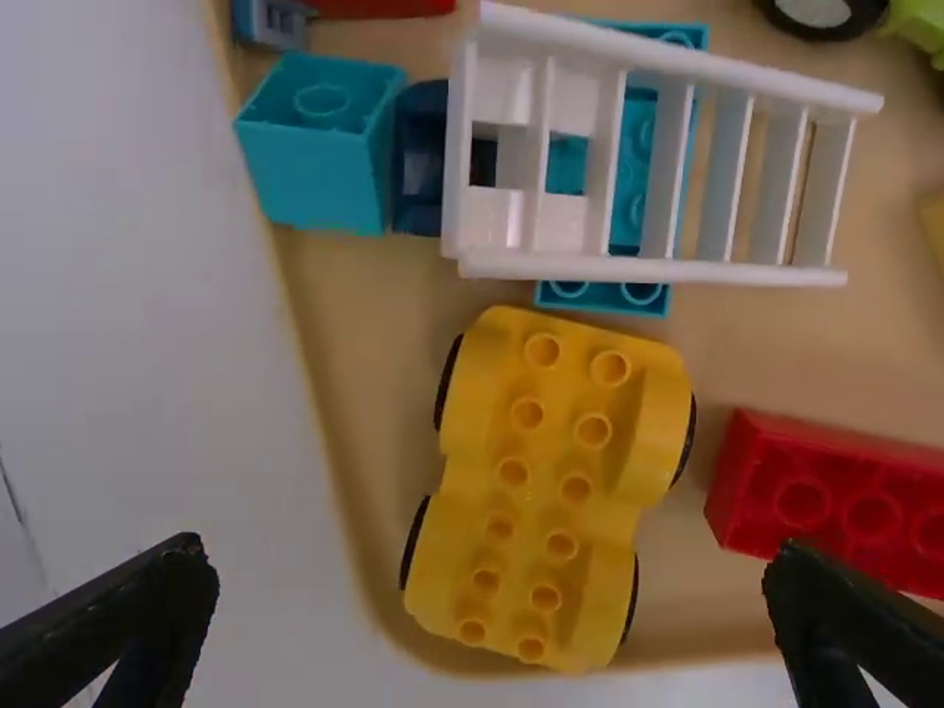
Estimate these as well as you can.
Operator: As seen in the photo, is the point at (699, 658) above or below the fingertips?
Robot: Below.
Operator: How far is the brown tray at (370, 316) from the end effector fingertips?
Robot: 95 mm.
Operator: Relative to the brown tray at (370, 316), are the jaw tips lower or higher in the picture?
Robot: Lower.
